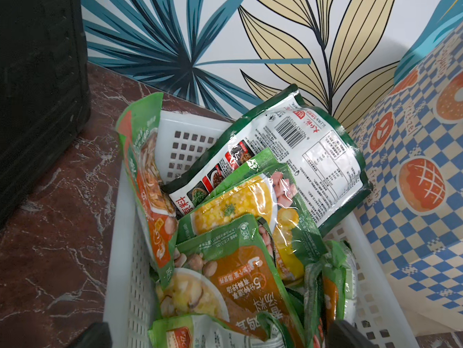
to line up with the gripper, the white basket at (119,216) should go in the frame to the right.
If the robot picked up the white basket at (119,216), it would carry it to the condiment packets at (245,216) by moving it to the right in the frame.
